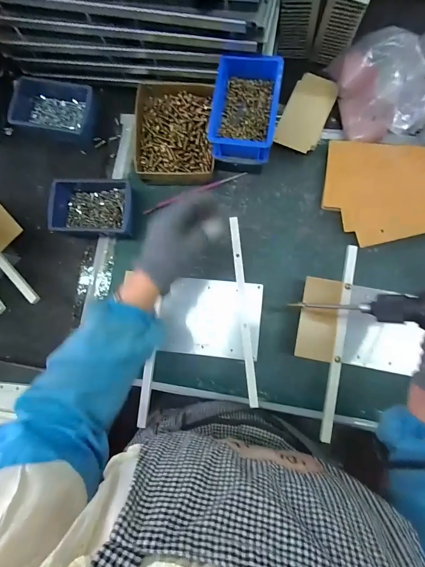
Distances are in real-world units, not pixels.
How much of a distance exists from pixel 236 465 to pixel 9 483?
0.169m

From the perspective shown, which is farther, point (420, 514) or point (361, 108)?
point (361, 108)

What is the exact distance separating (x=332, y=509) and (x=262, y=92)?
55.7 cm

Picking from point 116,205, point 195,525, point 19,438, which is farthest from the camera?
point 116,205

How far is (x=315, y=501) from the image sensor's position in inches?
9.17

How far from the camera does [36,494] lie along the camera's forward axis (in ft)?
0.689

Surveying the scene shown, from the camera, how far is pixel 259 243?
0.525 m

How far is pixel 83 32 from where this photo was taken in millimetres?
501

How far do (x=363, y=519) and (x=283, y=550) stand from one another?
0.268ft

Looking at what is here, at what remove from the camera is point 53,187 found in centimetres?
52.4

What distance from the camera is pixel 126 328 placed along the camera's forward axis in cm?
30.9

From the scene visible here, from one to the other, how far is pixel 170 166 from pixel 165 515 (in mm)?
490

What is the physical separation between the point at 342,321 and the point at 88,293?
436 mm

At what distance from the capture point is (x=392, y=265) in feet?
1.664

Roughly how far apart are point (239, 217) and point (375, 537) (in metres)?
0.447

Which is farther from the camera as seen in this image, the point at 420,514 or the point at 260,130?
the point at 260,130

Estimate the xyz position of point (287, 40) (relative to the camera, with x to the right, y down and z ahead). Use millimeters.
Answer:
(136, -439, 535)

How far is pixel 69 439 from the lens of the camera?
28.6cm

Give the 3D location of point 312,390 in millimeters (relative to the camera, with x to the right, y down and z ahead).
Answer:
(159, 170, 468)

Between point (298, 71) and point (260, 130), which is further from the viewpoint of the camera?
point (298, 71)

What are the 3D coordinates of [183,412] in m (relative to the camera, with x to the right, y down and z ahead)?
(-0.046, 0.201, 0.461)

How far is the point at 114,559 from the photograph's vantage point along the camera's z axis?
0.566 feet

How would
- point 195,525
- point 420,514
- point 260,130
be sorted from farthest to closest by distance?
point 260,130, point 420,514, point 195,525
